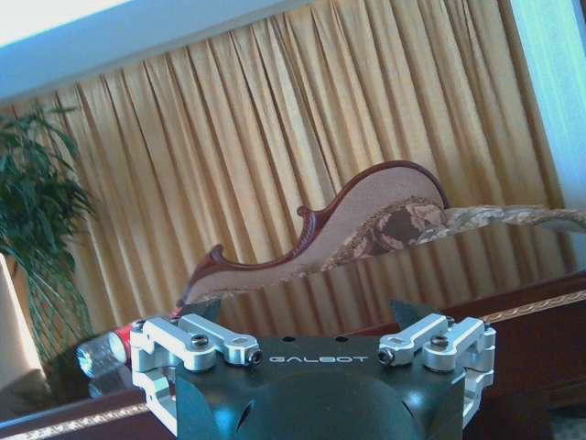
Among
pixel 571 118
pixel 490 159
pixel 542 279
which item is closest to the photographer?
pixel 542 279

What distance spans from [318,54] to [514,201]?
176.4cm

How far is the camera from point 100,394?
1.809 ft

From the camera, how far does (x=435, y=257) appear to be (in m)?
0.768

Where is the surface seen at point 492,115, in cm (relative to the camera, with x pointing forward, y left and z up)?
(255.9, -145.7, 76.1)

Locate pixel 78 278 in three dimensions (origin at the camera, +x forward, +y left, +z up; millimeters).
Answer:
(2737, 1623, -434)

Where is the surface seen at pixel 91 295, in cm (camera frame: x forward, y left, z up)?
(276.7, 154.1, -57.4)

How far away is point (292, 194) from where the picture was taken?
2.608 meters

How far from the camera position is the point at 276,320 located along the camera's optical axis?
0.654m

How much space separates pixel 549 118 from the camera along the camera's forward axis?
2.045m

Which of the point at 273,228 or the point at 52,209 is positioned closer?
the point at 52,209

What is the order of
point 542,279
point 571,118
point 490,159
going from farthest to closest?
point 490,159, point 571,118, point 542,279

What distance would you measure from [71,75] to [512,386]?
10.072ft

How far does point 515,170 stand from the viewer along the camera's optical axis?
2.558 meters

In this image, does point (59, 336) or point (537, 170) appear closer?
point (59, 336)

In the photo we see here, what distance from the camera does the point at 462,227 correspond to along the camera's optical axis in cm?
155.2

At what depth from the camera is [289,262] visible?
209.6cm

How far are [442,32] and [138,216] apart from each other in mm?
2596

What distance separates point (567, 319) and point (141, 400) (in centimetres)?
62.1

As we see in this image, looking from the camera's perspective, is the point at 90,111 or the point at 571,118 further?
the point at 90,111

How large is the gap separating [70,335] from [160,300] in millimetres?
686

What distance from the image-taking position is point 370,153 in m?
2.604

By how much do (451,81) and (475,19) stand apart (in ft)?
1.490
